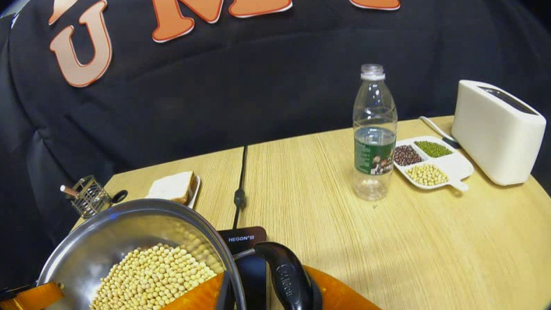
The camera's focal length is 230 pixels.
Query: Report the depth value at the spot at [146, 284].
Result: 16.8 cm, roughly.
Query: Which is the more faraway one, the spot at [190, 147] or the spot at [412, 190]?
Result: the spot at [190, 147]
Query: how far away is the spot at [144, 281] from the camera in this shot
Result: Roughly 17.2 cm from the viewpoint.
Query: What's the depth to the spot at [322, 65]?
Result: I'd estimate 53.8 cm.
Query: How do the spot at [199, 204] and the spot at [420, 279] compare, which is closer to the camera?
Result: Looks like the spot at [420, 279].
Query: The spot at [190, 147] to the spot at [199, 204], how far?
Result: Roughly 28.3 cm.
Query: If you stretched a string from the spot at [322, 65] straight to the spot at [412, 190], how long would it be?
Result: I get 40.7 cm.
